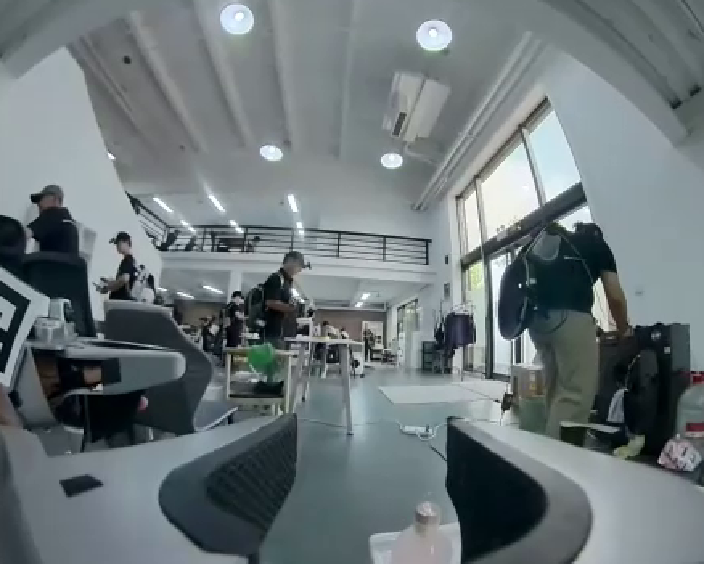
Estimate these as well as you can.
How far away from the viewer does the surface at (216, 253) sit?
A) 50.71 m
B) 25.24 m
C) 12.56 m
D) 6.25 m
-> D
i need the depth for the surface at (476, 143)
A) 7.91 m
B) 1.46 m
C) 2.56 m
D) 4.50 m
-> D
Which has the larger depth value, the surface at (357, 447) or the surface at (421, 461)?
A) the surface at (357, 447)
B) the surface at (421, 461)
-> A
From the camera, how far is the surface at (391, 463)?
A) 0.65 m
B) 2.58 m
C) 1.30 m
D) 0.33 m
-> C
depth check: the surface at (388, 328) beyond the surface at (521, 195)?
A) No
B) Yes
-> B
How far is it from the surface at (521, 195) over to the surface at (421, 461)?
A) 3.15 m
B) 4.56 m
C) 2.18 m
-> B
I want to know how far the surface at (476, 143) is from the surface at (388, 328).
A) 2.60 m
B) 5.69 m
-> B
